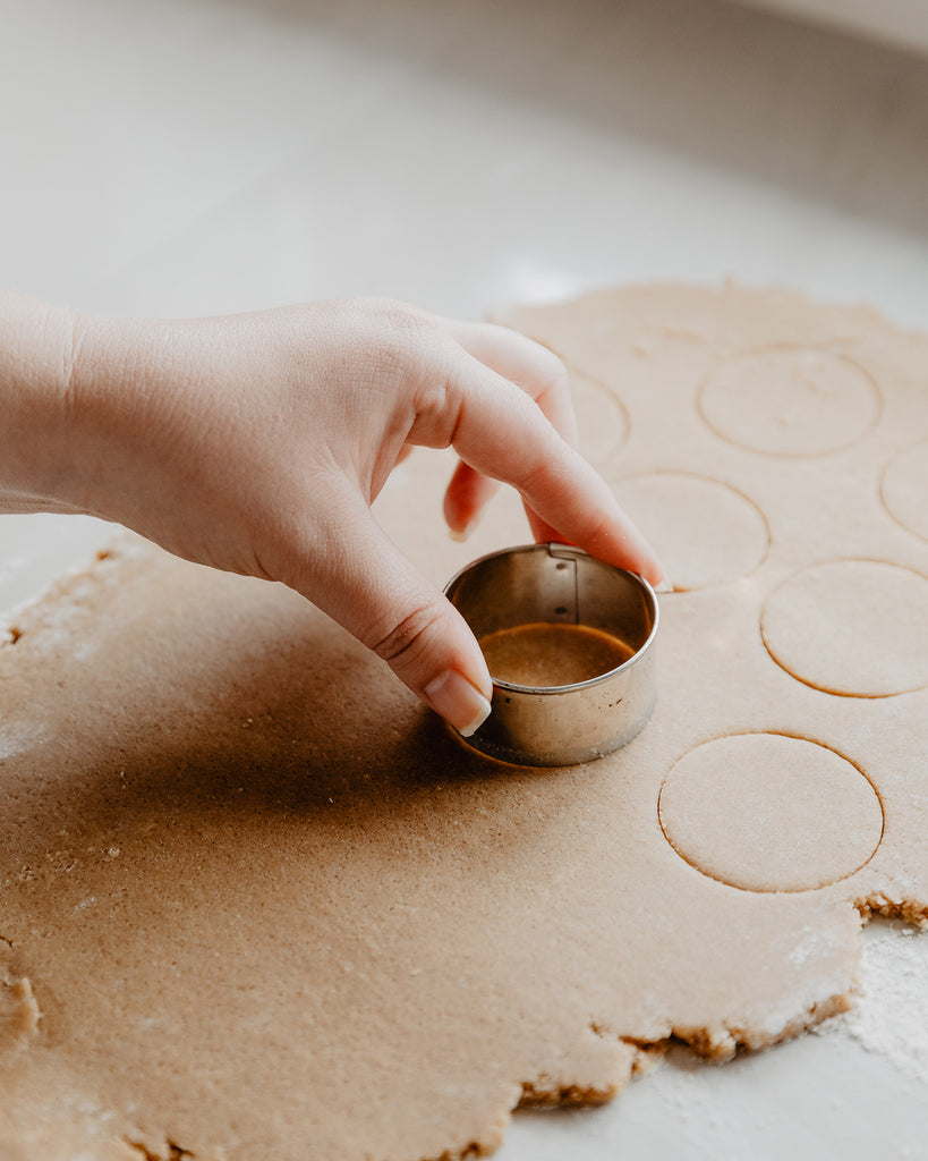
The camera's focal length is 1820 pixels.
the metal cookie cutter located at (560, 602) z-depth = 444 mm
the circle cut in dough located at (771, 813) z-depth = 403 mm
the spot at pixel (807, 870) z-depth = 392 mm
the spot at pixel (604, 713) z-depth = 406 mm
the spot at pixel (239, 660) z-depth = 447 mm
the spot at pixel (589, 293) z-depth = 563 mm
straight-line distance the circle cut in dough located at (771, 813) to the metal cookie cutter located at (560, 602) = 76 mm
